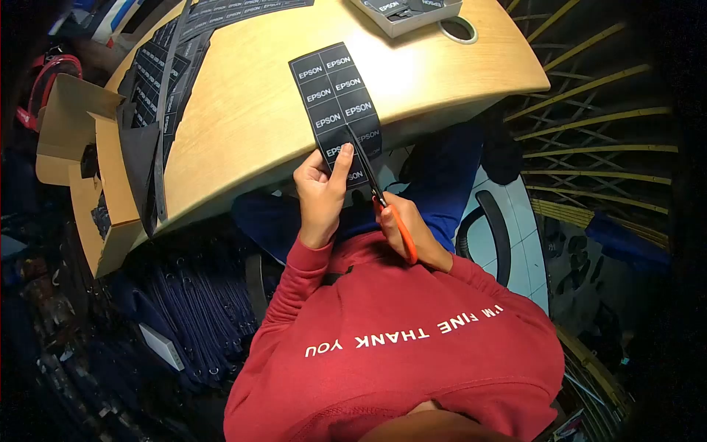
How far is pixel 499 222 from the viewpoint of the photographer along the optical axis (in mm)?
429

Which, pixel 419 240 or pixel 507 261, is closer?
pixel 419 240

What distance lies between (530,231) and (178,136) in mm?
1442

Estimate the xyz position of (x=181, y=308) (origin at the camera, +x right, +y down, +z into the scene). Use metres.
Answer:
(-0.453, 0.244, 0.494)

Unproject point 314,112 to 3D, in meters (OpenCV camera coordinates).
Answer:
(-0.033, -0.139, 0.261)

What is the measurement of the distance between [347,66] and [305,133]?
0.109 meters

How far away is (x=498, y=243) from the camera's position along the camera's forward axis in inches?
16.50

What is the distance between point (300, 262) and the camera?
0.303m

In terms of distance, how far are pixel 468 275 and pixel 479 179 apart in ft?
2.646

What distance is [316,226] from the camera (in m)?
0.278

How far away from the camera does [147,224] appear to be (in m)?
0.301

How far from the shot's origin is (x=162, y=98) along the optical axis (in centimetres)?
28.0

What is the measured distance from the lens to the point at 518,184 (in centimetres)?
88.3

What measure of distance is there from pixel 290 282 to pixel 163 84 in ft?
1.486

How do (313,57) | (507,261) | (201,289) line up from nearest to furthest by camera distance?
1. (313,57)
2. (507,261)
3. (201,289)

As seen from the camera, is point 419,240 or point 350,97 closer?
point 350,97

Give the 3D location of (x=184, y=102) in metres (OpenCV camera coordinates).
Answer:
(-0.270, -0.209, 0.280)

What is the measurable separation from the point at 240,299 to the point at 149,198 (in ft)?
1.618

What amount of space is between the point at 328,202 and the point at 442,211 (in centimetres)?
35.2

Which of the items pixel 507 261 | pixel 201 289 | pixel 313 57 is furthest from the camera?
pixel 201 289

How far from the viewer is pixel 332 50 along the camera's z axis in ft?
0.799

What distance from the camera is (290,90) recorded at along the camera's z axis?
0.261 metres
